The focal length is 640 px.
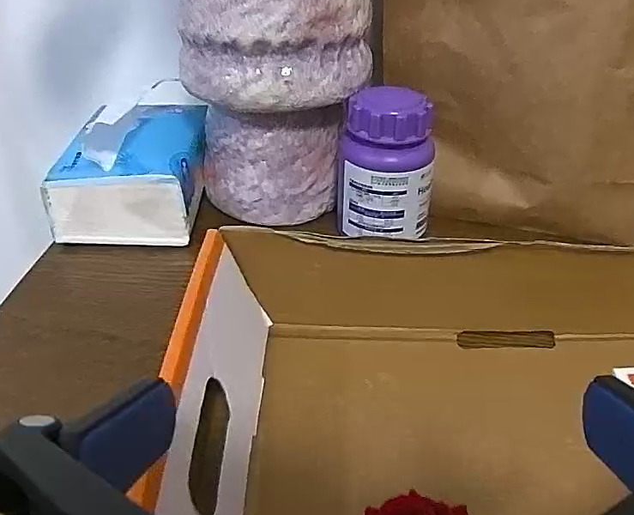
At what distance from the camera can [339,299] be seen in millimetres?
353

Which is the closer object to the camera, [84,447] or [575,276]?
[84,447]

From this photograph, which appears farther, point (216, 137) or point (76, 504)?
point (216, 137)

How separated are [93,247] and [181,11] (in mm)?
176

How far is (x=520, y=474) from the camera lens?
284 millimetres

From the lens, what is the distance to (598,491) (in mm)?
272

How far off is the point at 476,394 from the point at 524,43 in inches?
8.94

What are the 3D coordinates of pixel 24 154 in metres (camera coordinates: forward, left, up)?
(0.625, 0.313, 0.105)

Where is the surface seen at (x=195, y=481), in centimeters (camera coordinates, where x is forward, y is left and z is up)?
(23.4, 4.8, -8.6)

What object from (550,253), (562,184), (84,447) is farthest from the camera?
(562,184)

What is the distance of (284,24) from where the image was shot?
1.193 ft

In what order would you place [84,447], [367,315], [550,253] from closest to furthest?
1. [84,447]
2. [550,253]
3. [367,315]

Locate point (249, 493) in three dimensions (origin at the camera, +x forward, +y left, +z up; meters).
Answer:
(0.280, 0.033, -0.108)

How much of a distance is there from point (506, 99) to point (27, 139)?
1.568 feet

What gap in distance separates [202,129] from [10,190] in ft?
1.02

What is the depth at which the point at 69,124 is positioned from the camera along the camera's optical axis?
593mm

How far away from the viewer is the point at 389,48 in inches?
17.16

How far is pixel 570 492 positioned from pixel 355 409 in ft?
0.38

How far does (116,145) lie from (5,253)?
379mm

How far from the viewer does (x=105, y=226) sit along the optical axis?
431 millimetres

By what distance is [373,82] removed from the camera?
0.47 m

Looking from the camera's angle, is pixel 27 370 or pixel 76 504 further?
pixel 27 370

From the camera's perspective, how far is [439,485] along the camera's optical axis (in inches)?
11.12
